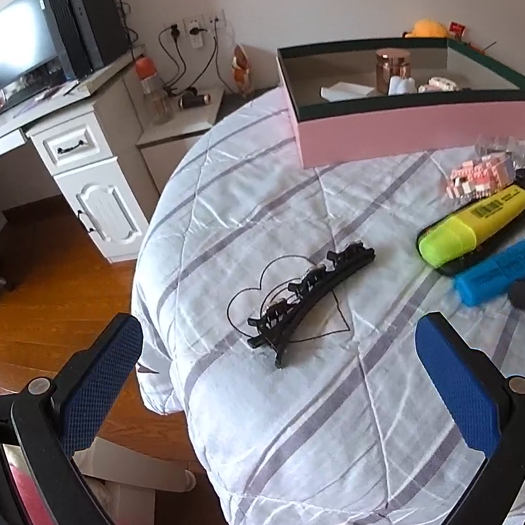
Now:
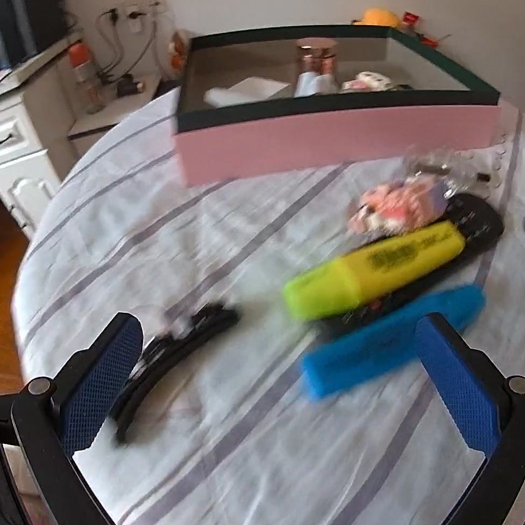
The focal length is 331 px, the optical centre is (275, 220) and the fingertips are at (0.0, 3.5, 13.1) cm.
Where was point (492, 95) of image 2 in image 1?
out of view
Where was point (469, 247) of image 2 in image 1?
out of view
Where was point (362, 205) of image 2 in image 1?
[454, 177]
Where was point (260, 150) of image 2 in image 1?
[365, 137]
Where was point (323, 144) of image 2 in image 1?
[412, 135]
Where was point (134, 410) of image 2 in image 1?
[290, 336]
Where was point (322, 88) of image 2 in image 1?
[408, 89]
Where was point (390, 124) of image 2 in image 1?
[463, 118]
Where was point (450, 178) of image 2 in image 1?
[514, 159]
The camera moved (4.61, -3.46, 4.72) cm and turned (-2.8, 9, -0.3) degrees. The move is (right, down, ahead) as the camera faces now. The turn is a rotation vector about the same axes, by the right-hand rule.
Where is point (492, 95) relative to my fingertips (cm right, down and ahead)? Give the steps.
In image 1: out of view, so can't triangulate
Depth ≈ 22.9 cm
Right of the camera ≈ 19.0 cm
Down from the camera ≈ -11.0 cm
From the fingertips = (right, down, depth) - fingertips = (19.0, -11.0, 22.9) - (0.0, 3.5, 13.1) = (19.0, -14.5, 9.8) cm
If I closed now, would that point be between the fingertips? no
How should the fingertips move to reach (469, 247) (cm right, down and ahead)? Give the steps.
In image 1: out of view, so can't triangulate
Depth ≈ 16.9 cm
Right of the camera ≈ 11.3 cm
Down from the camera ≈ 1.6 cm
From the fingertips = (right, down, depth) - fingertips = (11.3, 1.6, 16.9) - (0.0, 3.5, 13.1) = (11.3, -1.9, 3.8) cm
If I closed now, would that point be between the fingertips? no
